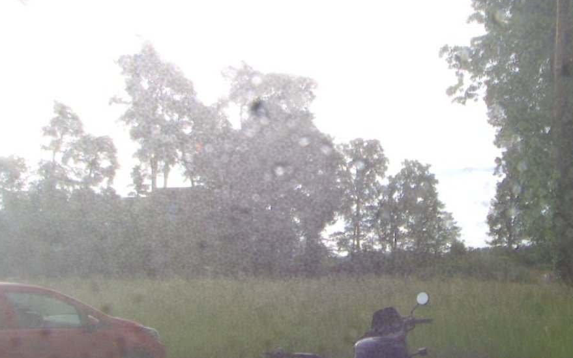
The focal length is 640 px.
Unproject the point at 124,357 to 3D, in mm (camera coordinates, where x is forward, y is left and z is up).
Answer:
(7520, 1908, -2033)

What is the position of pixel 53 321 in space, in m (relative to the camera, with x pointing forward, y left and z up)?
(7.38, 2.65, -1.57)

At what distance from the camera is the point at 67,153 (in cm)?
7944

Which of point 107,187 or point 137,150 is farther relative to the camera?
point 107,187

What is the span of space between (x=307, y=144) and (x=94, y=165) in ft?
107

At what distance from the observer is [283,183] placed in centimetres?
5757

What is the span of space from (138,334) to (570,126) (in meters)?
15.3

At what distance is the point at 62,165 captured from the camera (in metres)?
79.8

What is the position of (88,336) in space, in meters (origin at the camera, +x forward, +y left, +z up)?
(7.15, 2.20, -1.69)

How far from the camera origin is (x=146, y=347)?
777 centimetres

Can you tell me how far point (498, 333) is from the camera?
673cm

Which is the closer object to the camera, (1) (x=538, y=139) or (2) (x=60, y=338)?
(2) (x=60, y=338)

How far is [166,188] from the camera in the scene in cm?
5785

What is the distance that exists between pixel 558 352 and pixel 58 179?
77725 millimetres

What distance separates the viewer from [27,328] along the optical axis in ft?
21.8

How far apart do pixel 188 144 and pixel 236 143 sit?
4314mm

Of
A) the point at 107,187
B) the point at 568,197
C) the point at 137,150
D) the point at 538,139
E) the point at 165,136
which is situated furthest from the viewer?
the point at 107,187

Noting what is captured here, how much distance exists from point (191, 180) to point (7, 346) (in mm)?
65481

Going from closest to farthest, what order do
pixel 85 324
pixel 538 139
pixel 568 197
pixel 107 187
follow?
pixel 85 324 < pixel 568 197 < pixel 538 139 < pixel 107 187

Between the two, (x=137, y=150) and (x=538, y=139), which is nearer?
(x=538, y=139)

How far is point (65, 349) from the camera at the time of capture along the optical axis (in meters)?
6.86

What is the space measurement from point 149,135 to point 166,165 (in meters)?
3.57

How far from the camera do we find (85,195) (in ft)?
246
